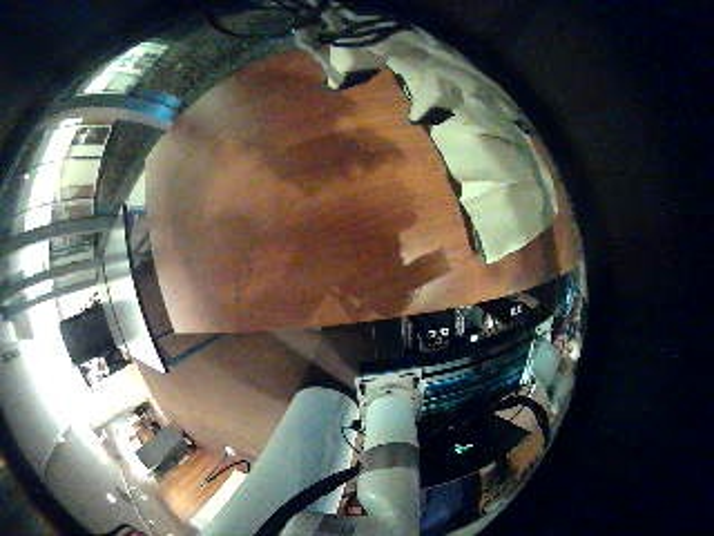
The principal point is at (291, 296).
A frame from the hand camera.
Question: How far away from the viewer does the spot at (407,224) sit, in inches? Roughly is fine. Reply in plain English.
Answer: The spot at (407,224) has a depth from the camera of 7 in.

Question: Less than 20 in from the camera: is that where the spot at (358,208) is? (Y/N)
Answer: Y.

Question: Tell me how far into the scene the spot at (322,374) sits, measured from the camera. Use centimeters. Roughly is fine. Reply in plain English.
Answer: The distance from the camera to the spot at (322,374) is 112 cm.

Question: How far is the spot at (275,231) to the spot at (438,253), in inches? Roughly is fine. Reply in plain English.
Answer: The distance separating the spot at (275,231) and the spot at (438,253) is roughly 9 in.

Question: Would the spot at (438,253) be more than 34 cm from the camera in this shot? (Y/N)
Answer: N.

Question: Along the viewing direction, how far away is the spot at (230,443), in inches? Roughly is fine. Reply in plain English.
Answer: The spot at (230,443) appears at a camera distance of 85 in.

